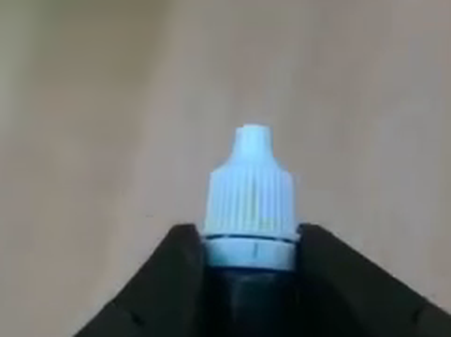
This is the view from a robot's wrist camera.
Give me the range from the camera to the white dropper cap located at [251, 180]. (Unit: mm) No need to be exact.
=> 99 mm.
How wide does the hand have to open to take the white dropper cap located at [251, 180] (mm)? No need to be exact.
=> 14 mm.
